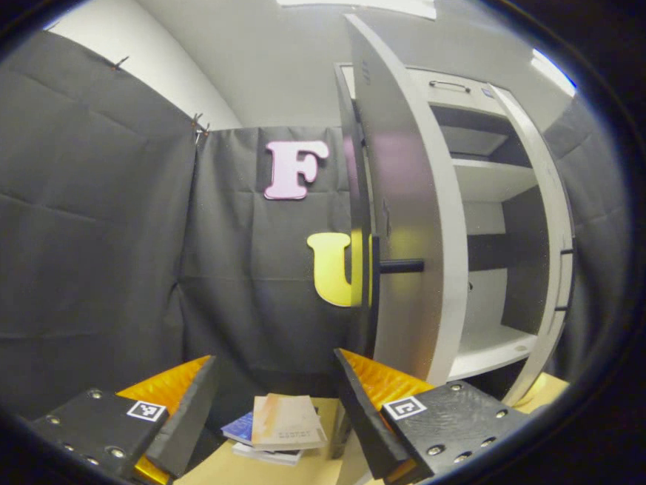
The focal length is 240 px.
[INFO] which nearer the point at 271,113 vs the point at 298,149: the point at 298,149
[INFO] which nearer the point at 166,387 vs the point at 279,324: the point at 166,387
[INFO] which nearer the point at 87,134 vs the point at 249,340: the point at 87,134
[INFO] depth at the point at 194,275: 29.6 inches
[INFO] 3D dist the point at 279,324 to the point at 271,113: 91.5 inches
